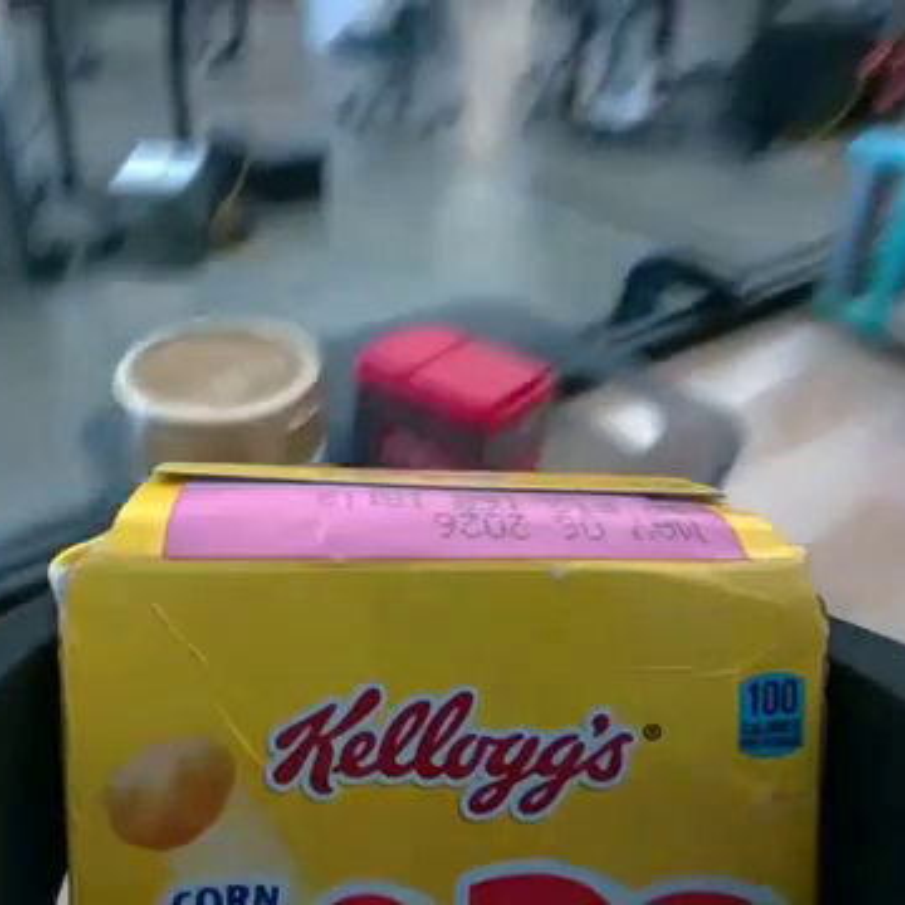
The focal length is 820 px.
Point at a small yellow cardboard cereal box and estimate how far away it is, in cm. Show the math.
Location: (443, 692)
Edges: (64, 683), (823, 683)
Size in the image = 823 - 64 = 759 px
Physical size: about 7.0 cm
Depth = focal length * physical size / size in the image = 820 * 7.0 / 759 = 7.6 cm
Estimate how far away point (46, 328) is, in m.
2.46
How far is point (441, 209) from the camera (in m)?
3.30
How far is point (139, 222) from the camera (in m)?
3.07
